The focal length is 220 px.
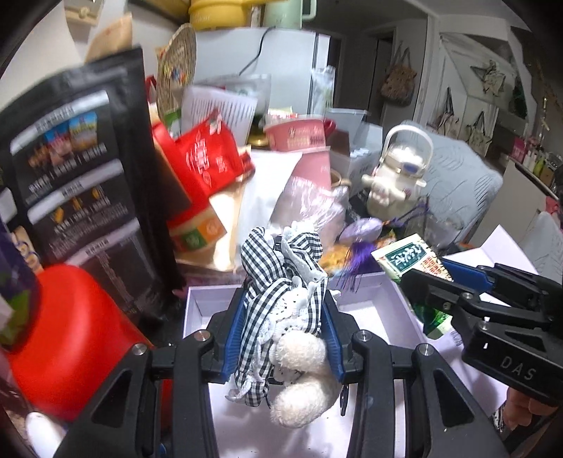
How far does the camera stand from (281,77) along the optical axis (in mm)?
622

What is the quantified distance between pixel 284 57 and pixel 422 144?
1.841 feet

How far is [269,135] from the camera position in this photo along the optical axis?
0.263 metres

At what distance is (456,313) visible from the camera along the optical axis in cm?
8.2

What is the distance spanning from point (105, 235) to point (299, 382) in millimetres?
160

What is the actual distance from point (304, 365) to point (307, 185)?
0.630 feet

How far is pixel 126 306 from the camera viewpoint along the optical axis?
0.151m

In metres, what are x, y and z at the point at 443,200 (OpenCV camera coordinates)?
(0.444, -0.102, 0.461)

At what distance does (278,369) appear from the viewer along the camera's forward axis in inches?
3.51

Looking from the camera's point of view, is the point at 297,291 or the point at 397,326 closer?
the point at 297,291

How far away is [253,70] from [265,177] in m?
0.626

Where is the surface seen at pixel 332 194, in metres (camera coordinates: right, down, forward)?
(0.062, -0.052, 0.248)

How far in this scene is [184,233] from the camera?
0.585 ft

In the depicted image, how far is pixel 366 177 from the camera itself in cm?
36.9

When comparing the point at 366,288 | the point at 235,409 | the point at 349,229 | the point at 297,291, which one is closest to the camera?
the point at 297,291

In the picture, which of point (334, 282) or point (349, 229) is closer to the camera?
point (334, 282)

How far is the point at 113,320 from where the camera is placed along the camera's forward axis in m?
0.087

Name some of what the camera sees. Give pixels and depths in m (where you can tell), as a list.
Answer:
- black-and-white checked cloth [281, 282]: 0.100 m
- shallow white box [218, 299]: 0.208 m
- tall black pouch [88, 183]
- red container [73, 338]
